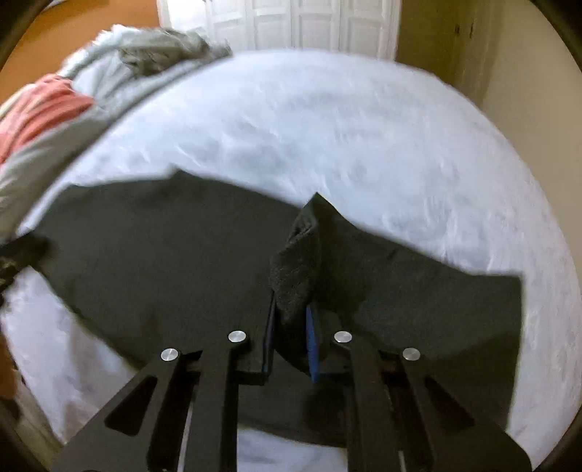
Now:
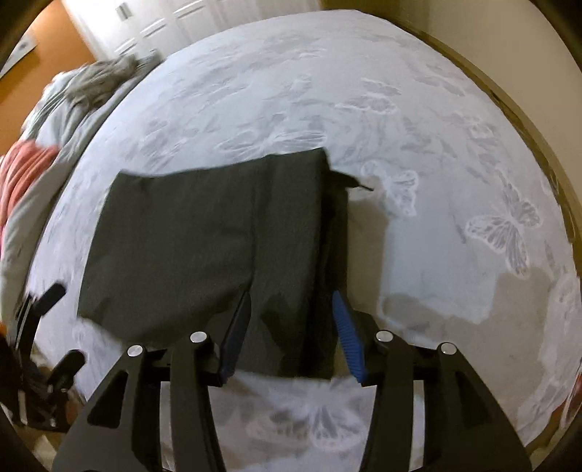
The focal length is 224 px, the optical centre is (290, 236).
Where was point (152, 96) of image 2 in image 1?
[233, 85]
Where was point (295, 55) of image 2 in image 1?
[421, 115]
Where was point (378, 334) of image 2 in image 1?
on the gripper
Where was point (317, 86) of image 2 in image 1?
[465, 172]
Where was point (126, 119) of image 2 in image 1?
[194, 98]
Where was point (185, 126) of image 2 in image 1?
[319, 149]
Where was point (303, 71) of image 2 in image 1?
[442, 143]
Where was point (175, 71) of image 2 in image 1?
[257, 69]
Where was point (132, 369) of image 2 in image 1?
on the gripper
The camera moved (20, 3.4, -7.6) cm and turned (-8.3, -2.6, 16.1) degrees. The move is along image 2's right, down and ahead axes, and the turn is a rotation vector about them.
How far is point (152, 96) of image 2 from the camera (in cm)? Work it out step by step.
Same point in image 1: (233, 85)
Lens distortion: too large to triangulate
Depth by eye ≈ 53.2 cm
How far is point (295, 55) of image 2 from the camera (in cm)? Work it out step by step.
Same point in image 1: (421, 115)
Lens distortion: too large to triangulate
Depth by eye ≈ 40.0 cm
